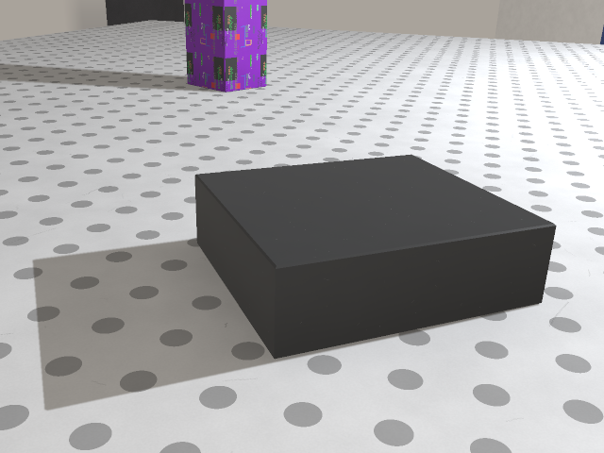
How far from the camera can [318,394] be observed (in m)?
0.233

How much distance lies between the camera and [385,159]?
37.8 cm

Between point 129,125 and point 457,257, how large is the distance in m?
0.425

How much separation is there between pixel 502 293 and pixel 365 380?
3.39 inches

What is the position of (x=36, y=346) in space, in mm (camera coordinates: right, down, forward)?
(-106, 48, 257)

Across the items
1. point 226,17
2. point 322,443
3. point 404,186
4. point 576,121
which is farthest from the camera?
point 226,17

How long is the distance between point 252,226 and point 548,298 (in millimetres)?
147

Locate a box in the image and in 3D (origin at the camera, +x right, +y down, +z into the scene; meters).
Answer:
[365, 249], at (0.025, 0.009, 0.255)

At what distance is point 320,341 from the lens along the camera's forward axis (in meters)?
0.258

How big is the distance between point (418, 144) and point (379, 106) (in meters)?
0.171

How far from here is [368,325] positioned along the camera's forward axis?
0.870ft

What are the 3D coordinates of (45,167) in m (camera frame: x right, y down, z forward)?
(-0.191, -0.044, 0.479)

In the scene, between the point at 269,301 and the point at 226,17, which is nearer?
the point at 269,301

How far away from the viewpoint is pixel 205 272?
32.4cm

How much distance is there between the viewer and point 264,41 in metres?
0.806

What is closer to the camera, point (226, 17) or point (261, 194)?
point (261, 194)

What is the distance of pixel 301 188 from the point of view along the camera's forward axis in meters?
0.323

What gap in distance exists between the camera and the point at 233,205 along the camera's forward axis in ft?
0.976
